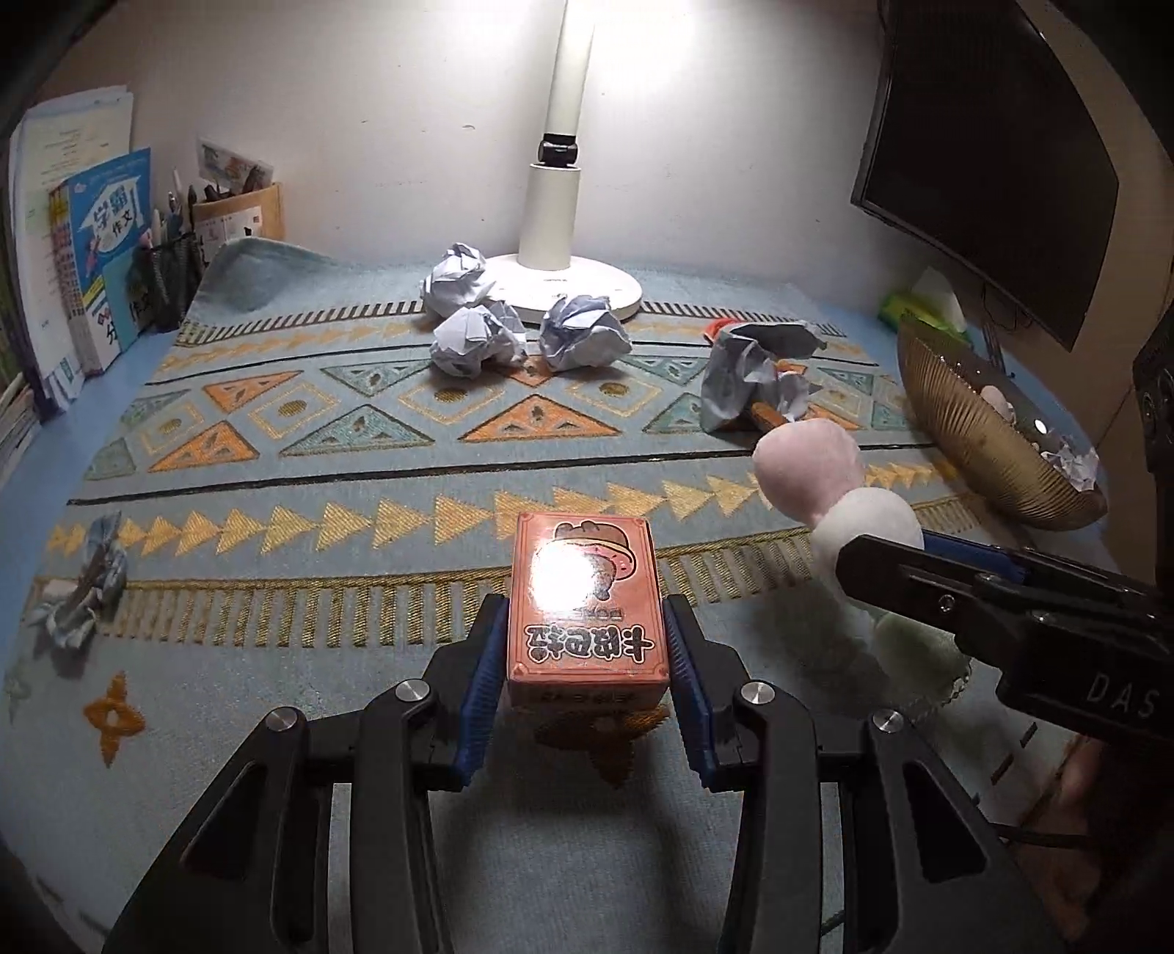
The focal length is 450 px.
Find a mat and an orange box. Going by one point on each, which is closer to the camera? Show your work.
Mat: at (294, 468), depth ≈ 19.2 cm
Orange box: at (587, 601), depth ≈ 11.3 cm
Compare the depths: 11.3 < 19.2
Closer to the camera: orange box
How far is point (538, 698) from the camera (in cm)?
10.5
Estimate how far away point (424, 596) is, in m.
0.158
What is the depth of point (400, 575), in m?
0.162
